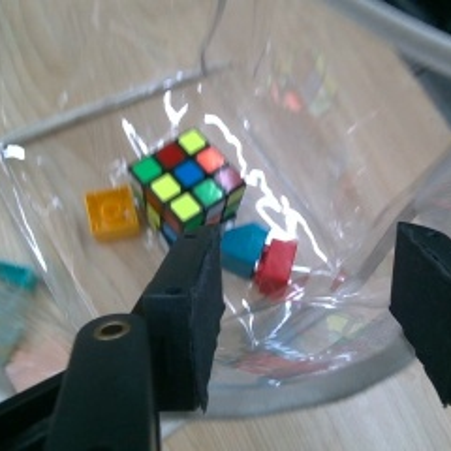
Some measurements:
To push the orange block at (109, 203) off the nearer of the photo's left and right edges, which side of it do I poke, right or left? Right
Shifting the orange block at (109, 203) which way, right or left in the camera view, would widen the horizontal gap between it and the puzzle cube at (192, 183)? Left
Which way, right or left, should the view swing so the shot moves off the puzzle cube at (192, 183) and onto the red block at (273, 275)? Right
